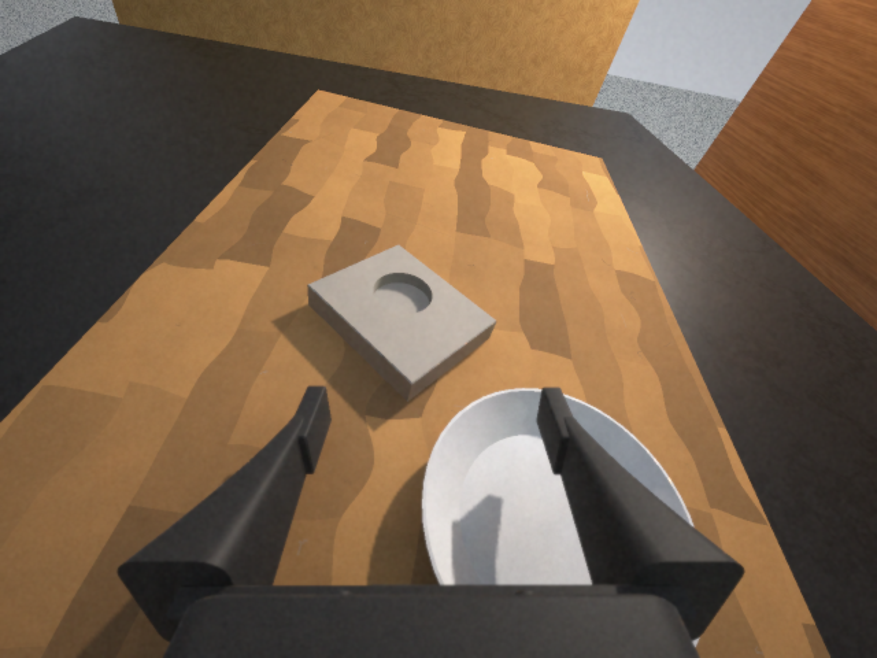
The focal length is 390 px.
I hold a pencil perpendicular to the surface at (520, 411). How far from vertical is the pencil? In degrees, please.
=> 40°
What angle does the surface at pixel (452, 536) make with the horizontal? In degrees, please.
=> 39°
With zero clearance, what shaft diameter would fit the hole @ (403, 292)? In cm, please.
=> 2.9 cm
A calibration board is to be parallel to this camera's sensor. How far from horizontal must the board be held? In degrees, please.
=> 43°
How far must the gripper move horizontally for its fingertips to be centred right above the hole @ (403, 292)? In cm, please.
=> 6.7 cm
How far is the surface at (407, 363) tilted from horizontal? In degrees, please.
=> 0°
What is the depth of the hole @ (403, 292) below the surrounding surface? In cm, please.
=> 0.7 cm
